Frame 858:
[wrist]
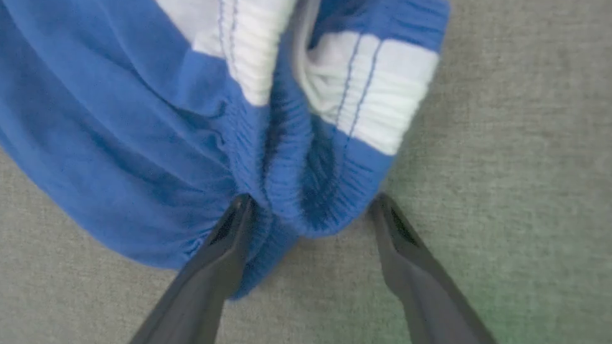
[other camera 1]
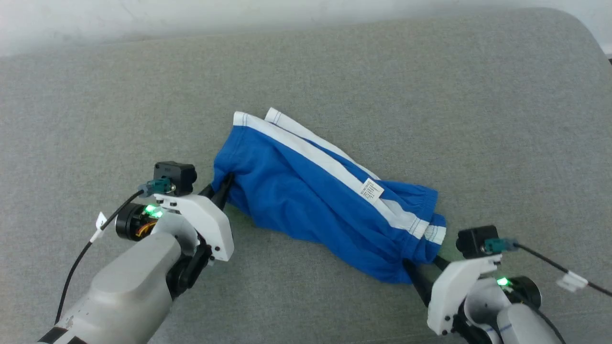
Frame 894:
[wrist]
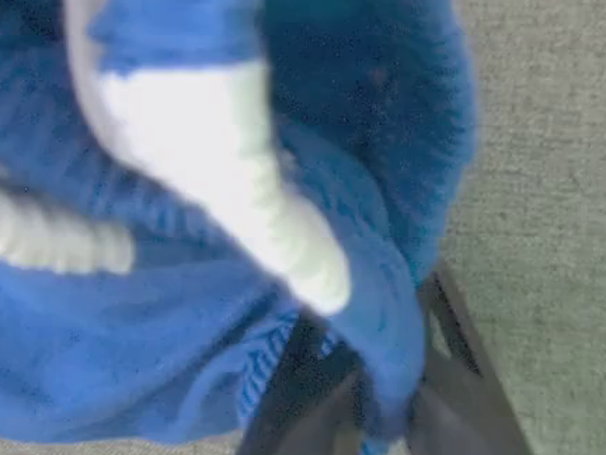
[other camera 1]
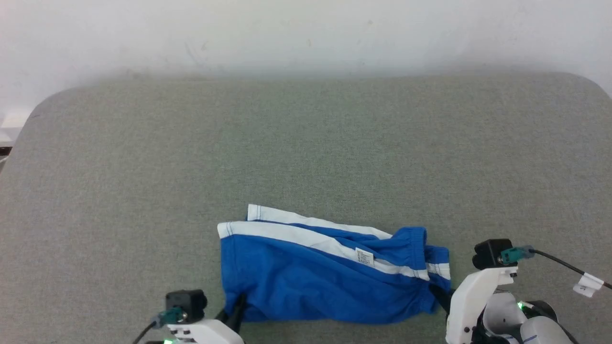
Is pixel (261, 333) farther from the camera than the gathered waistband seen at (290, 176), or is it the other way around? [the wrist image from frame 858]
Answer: pixel (261, 333)
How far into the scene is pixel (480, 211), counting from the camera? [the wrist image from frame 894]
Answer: 11.4 cm
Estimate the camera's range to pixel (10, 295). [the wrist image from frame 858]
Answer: 13.9 cm
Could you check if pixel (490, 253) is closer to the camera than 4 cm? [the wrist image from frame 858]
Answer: nope
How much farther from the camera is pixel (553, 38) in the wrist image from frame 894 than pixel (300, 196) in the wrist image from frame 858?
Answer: 2.3 cm
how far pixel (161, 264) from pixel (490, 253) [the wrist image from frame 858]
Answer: 10.6 cm
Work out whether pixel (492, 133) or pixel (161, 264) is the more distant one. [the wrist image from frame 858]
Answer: pixel (161, 264)
